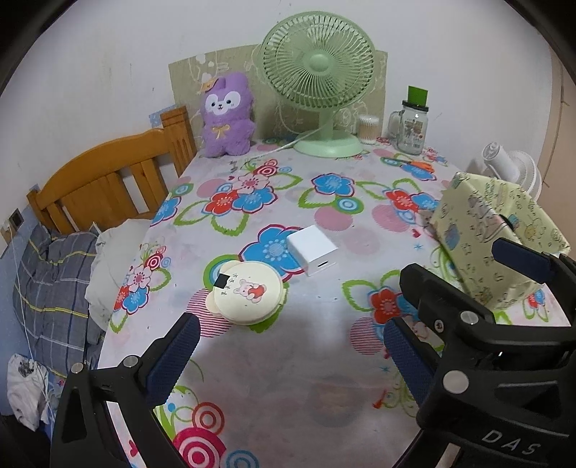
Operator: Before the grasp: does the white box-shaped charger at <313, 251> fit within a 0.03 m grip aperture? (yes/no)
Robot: No
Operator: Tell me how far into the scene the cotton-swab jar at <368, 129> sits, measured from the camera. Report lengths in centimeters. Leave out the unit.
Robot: 48.9
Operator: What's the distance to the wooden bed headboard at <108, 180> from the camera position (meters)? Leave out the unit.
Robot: 0.532
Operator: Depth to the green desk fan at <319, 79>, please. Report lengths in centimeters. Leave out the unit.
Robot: 29.8
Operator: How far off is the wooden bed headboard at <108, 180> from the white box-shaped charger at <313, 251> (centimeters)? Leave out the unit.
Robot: 74.7
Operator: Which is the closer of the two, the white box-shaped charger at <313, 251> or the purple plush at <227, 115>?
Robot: white box-shaped charger
